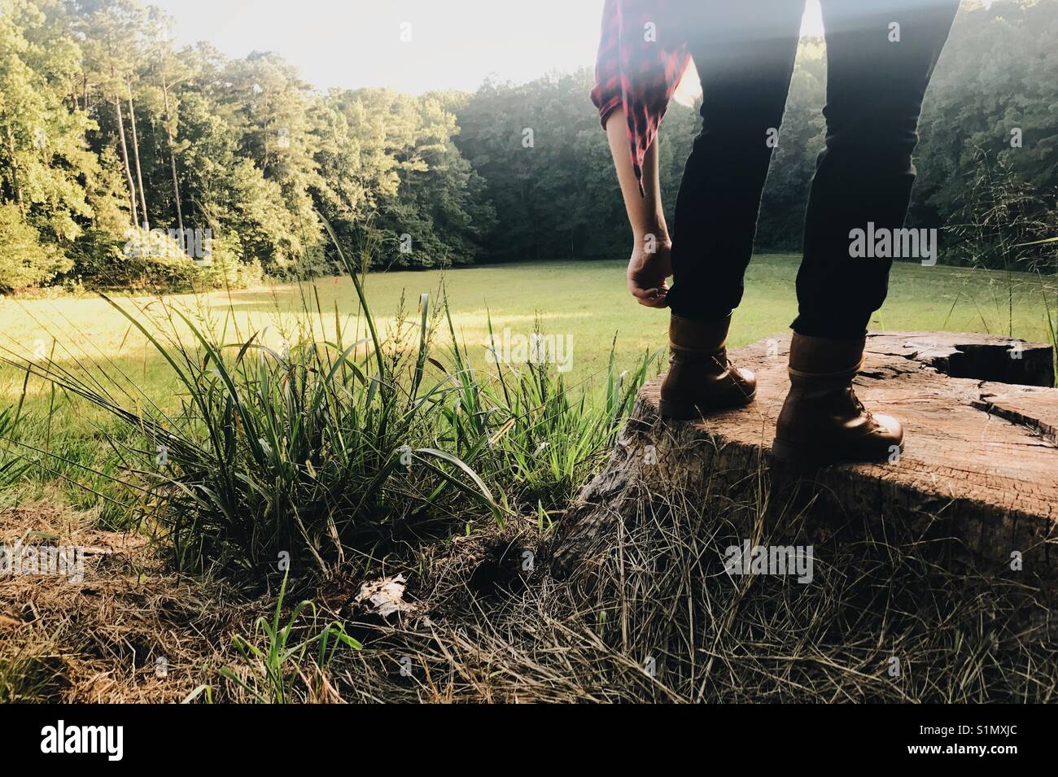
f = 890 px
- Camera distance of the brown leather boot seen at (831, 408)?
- 146 cm
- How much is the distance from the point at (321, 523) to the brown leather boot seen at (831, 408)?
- 101 cm
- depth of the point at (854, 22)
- 134 cm
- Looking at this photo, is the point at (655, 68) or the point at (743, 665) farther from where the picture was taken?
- The point at (655, 68)
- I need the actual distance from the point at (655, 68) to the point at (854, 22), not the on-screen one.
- 45 cm
